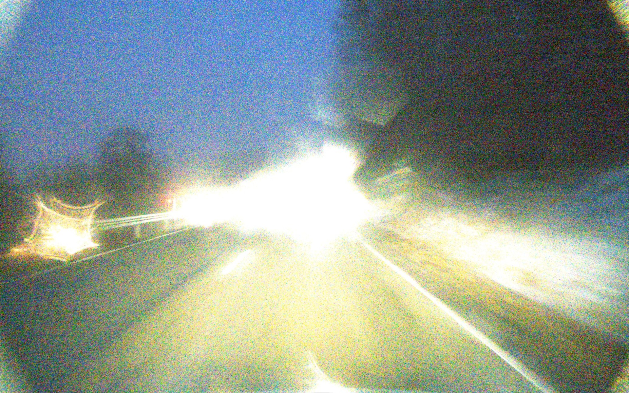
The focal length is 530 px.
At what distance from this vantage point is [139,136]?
65.4 meters

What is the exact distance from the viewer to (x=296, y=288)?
8.73 m

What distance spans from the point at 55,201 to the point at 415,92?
27.2 m

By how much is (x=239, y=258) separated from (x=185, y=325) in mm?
6356

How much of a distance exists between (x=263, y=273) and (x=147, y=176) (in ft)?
194

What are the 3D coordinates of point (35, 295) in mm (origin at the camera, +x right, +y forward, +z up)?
(-4319, 8028, -1475)

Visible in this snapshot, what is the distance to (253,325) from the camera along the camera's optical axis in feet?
21.5

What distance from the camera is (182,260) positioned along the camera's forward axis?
12194 millimetres

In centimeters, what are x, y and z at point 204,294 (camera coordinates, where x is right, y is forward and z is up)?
(-178, 823, -150)

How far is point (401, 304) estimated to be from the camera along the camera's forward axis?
24.8 feet

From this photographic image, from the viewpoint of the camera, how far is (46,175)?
37.7 metres

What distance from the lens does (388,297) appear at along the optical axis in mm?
8245

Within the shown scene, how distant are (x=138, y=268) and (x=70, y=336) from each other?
17.2 feet

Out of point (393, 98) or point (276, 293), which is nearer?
point (276, 293)

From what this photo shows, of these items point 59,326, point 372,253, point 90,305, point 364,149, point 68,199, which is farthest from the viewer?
point 364,149

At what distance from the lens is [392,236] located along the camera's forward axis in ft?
58.5

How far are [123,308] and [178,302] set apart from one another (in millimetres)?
732

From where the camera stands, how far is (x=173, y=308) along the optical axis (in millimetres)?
7125

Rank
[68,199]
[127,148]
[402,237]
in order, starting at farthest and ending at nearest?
[127,148] → [68,199] → [402,237]

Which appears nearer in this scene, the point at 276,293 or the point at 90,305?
the point at 90,305

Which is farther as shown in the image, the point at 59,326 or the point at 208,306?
the point at 208,306

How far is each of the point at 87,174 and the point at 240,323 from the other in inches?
1579

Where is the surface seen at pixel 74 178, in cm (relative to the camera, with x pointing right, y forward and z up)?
(-1921, 4146, 109)
